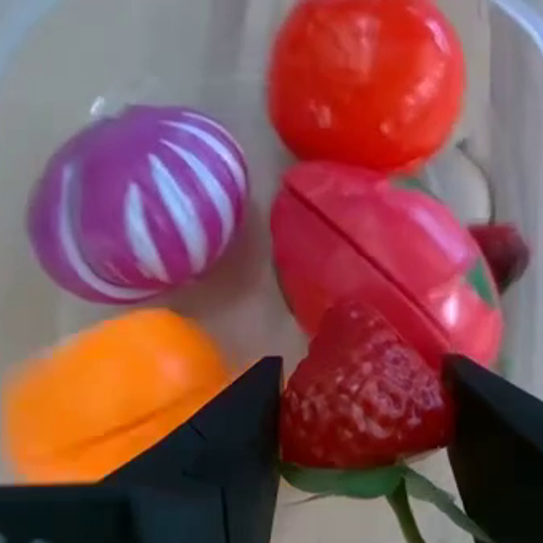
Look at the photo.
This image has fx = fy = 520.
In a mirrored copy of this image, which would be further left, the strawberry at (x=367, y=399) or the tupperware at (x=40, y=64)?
the strawberry
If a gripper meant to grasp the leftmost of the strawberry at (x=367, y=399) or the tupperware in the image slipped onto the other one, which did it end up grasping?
the strawberry
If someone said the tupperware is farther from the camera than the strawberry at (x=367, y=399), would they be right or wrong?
right
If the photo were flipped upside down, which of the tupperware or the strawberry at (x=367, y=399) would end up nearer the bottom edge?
the tupperware
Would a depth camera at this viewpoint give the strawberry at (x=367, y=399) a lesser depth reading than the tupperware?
yes
